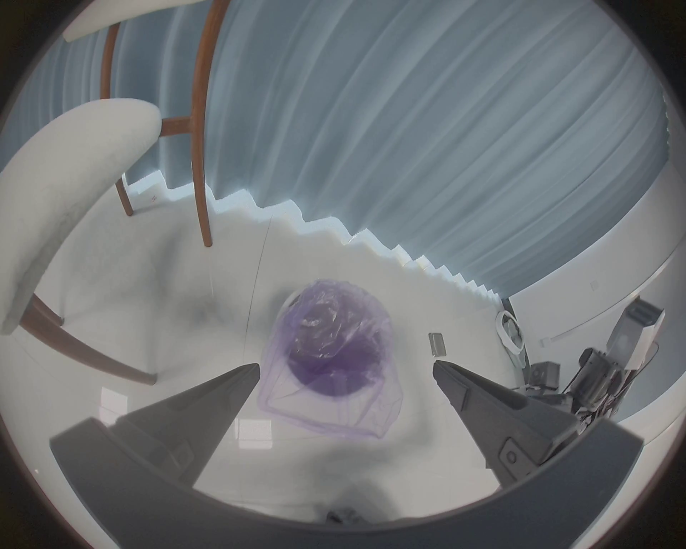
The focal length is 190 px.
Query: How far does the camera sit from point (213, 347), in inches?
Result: 15.7 inches
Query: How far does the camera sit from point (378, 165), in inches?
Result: 23.5 inches
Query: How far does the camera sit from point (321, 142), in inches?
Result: 20.5 inches
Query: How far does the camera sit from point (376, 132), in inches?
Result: 18.7 inches
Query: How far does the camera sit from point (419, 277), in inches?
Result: 39.0 inches
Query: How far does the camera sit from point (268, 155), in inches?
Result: 18.5 inches
